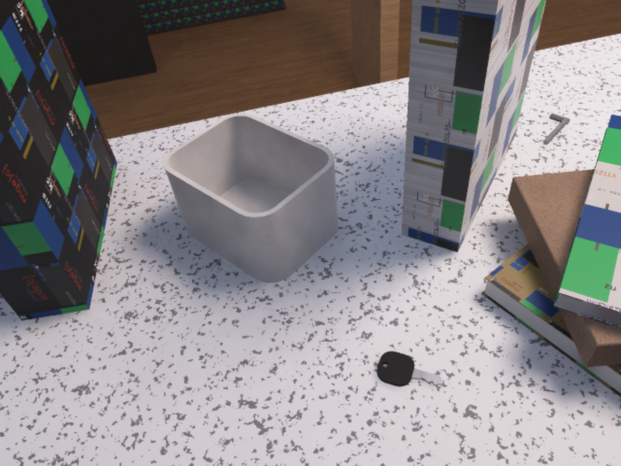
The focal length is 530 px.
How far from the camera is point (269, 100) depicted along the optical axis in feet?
7.136

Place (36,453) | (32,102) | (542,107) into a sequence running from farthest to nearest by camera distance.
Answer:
(542,107) → (32,102) → (36,453)

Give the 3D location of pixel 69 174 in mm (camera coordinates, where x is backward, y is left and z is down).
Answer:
(-454, 207, -50)

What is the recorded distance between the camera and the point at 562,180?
1.447ft

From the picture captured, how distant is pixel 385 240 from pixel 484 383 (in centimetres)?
15.4

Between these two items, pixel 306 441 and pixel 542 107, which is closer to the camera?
pixel 306 441

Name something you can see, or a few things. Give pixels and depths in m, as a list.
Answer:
- bin (255, 183): 0.543 m
- hex key (558, 128): 0.559 m

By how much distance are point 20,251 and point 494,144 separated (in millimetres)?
389

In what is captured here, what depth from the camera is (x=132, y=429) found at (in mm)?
371

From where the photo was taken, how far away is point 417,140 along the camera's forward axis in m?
0.399

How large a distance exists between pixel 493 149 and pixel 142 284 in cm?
32.8

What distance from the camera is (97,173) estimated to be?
524 millimetres

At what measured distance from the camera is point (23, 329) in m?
0.442

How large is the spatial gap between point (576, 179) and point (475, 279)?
0.390 ft

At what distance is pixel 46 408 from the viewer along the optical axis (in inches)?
15.30

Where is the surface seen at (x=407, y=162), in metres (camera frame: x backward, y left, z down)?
(-0.419, -0.076, -0.056)

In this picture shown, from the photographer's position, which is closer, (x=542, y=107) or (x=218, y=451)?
(x=218, y=451)

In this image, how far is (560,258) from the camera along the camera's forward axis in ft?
1.257
